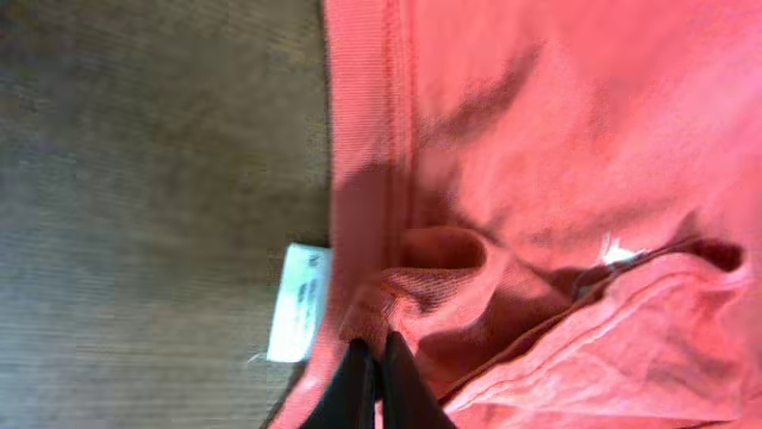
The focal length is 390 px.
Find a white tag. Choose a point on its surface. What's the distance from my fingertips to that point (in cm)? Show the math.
Where the fingertips would meet: at (378, 352), depth ~ 9.5 cm
White tag: at (303, 292), depth ~ 10.7 cm
Forward = object depth - fingertip depth = 10.7 - 9.5 = 1.2 cm
Right of the fingertips ~ -2.1 cm
Down from the fingertips ~ -1.3 cm
Total distance = sqrt(forward**2 + right**2 + down**2) = sqrt(1.2**2 + (-2.1)**2 + (-1.3)**2) = 2.7 cm
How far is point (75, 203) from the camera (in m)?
0.086
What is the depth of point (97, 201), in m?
0.087
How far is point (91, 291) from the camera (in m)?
0.090
